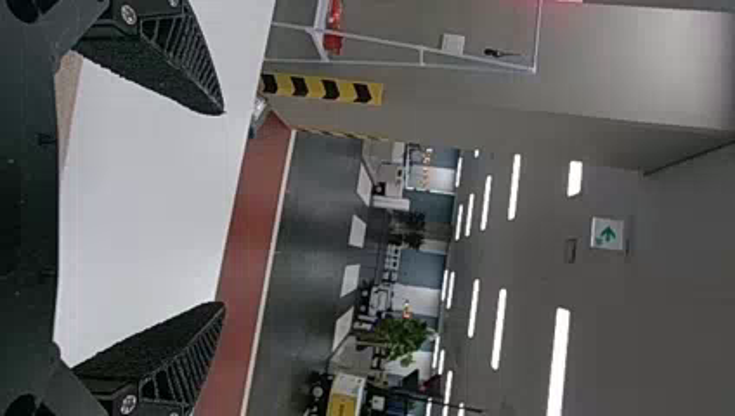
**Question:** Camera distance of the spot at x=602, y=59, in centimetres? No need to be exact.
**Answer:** ~205 cm

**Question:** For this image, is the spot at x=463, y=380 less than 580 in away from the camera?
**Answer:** Yes

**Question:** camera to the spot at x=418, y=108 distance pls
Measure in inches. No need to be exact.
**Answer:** ~88 in

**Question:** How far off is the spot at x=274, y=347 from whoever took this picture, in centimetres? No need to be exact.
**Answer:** ~362 cm

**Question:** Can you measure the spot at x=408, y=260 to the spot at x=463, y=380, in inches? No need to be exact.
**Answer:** ~239 in

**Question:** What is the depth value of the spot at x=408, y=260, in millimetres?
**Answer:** ~14157 mm

